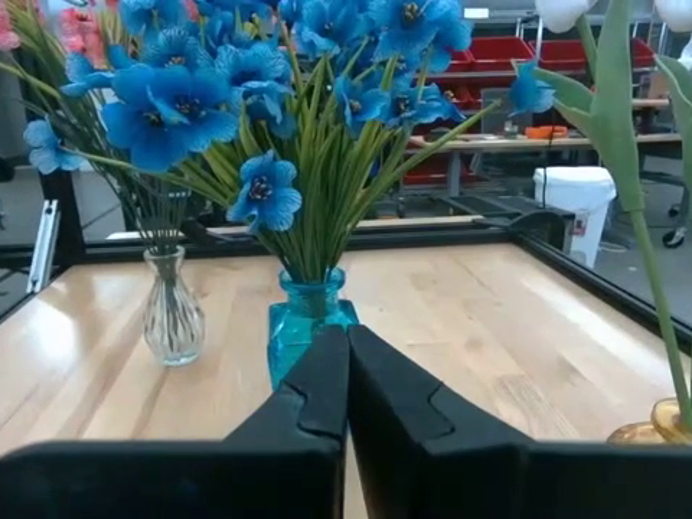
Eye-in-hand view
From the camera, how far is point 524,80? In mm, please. The depth is 237 mm.
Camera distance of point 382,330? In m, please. The camera is 0.510 m from point 382,330.
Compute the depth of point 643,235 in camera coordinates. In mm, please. 223 mm or so.
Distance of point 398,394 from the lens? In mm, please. Approximately 72 mm.
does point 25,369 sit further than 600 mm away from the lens No
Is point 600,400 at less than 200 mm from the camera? No
